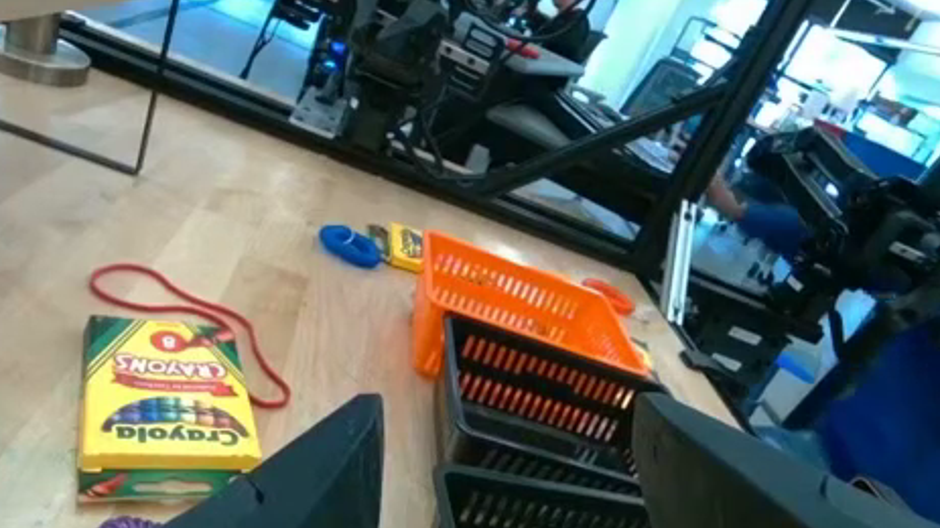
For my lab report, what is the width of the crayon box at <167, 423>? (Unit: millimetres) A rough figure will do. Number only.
73

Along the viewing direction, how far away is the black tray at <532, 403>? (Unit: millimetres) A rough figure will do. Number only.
413

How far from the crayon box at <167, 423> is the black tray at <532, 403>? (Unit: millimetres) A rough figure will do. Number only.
216

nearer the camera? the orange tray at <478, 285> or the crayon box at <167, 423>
crayon box

